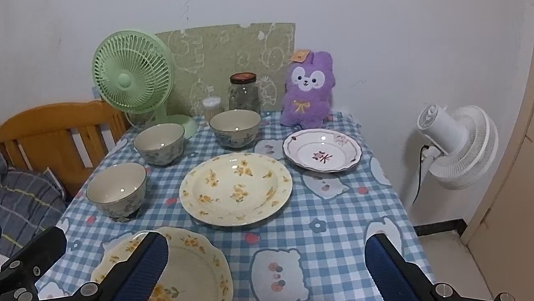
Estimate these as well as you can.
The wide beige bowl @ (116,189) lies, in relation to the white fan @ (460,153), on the left side of it in the image.
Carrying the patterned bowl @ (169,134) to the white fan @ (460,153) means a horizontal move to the right in the frame.
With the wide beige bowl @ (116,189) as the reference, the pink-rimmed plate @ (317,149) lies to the right in the picture.
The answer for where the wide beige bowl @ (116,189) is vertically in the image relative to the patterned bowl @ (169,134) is down.
